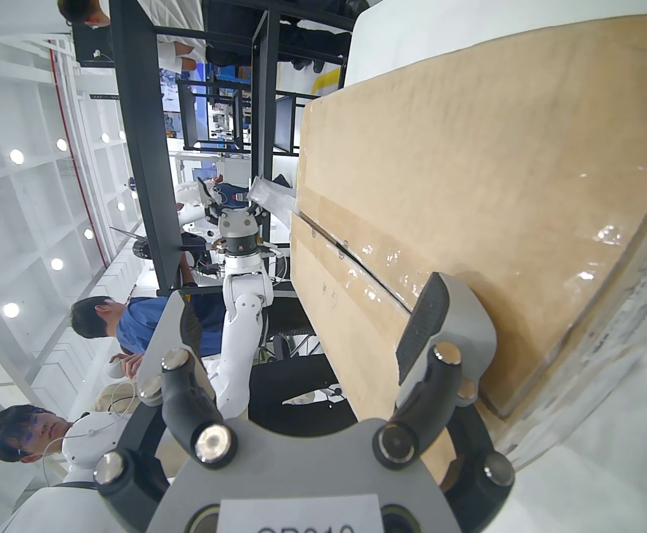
Pixel column 508, row 30 lies at roughly twenty centimetres from the camera.
The distance from the camera to pixel column 553, row 113 is seven centimetres.
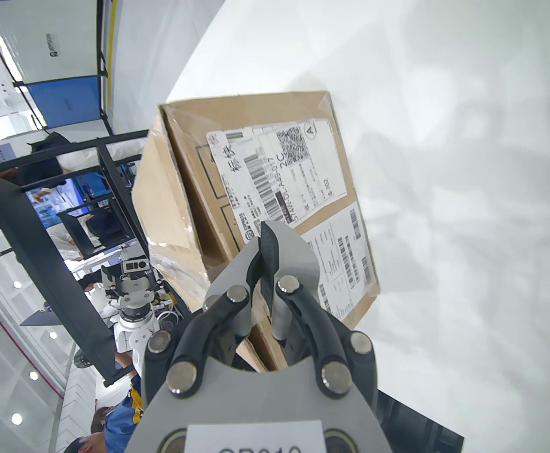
The shipping labels @ column 278, row 170 lies at roughly sixteen centimetres from the camera.
The distance from the camera to pixel column 462, row 38 is twelve centimetres.
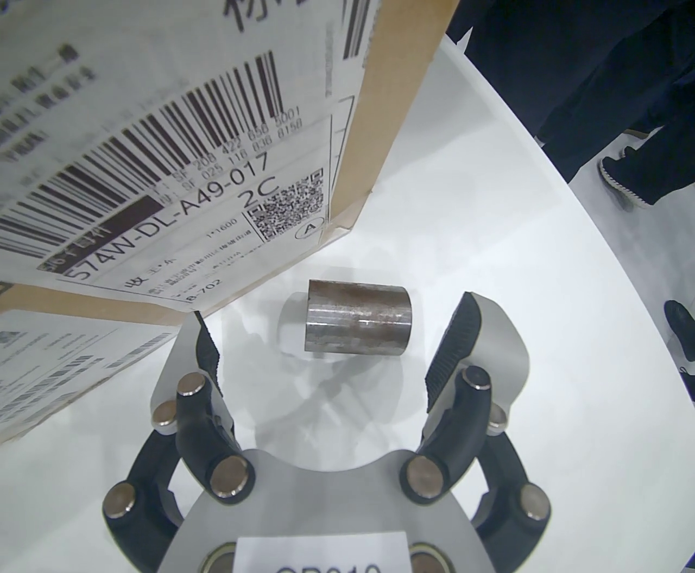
Pixel column 599, row 274 lies at roughly eighteen centimetres from the camera.
The distance from the camera to pixel column 163, row 426 is seven centimetres.
